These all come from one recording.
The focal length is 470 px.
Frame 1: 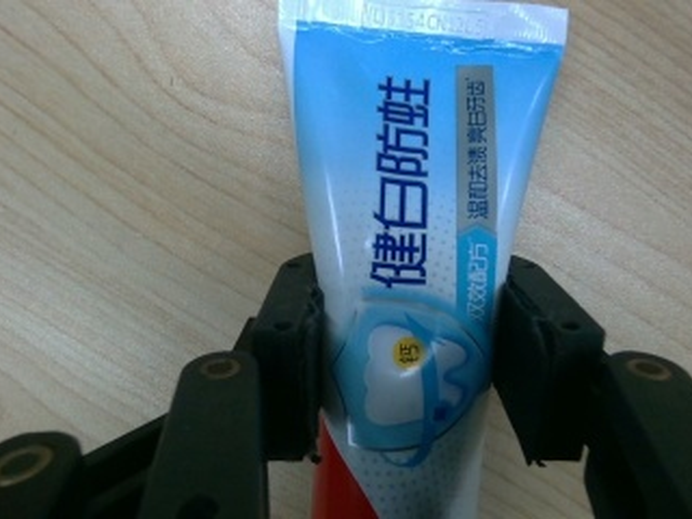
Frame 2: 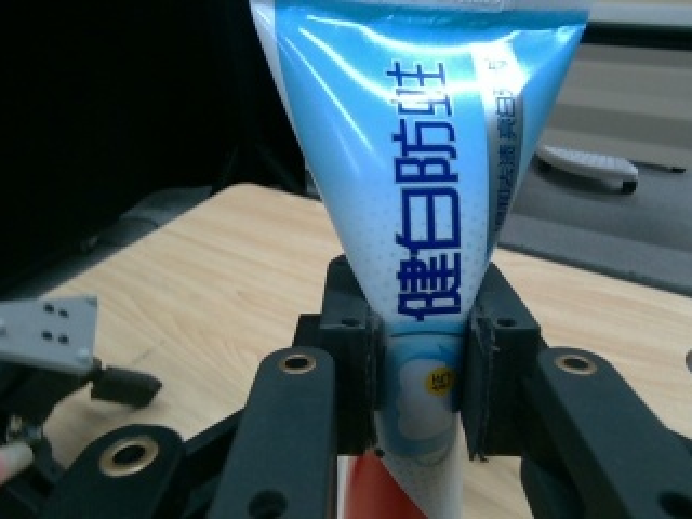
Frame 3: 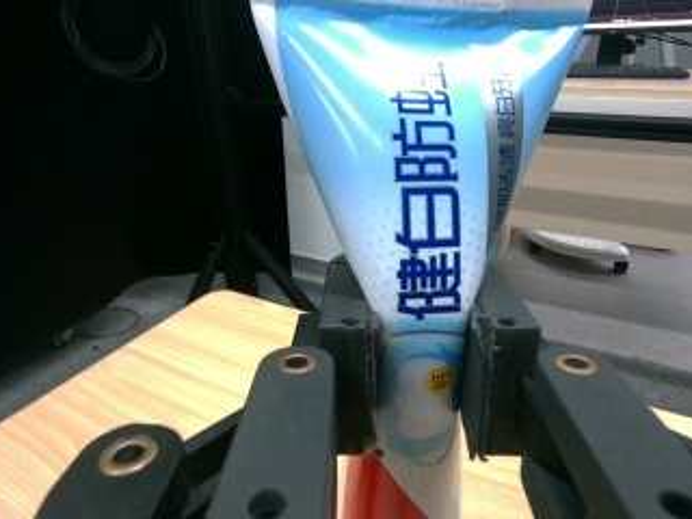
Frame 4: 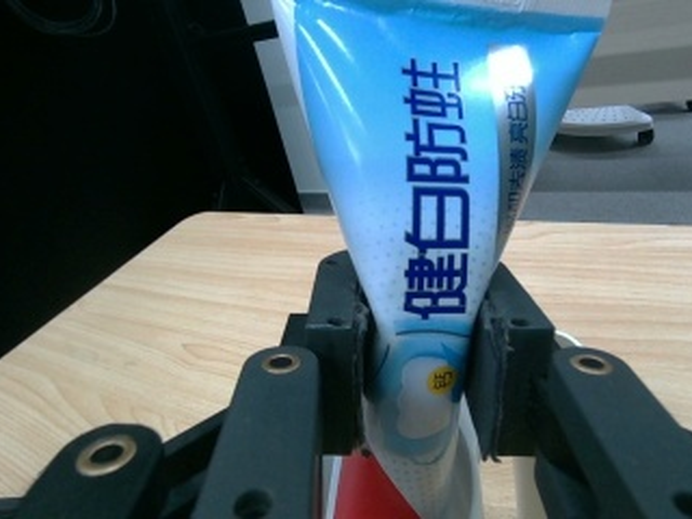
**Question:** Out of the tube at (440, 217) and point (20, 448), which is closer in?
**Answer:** The tube at (440, 217)

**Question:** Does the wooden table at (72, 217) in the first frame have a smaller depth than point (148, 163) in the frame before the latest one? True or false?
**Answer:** True

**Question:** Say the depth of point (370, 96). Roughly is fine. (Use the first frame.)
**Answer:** Approx. 3 inches

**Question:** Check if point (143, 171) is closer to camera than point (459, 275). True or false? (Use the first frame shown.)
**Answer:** False

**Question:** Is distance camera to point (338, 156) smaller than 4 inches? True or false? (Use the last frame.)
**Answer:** True

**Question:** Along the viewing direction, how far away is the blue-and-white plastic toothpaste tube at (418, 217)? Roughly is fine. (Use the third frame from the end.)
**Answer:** Approx. 3 inches

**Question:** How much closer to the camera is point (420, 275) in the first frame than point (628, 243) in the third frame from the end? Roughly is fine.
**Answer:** 58 inches

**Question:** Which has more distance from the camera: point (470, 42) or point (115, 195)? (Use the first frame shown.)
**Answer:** Point (115, 195)

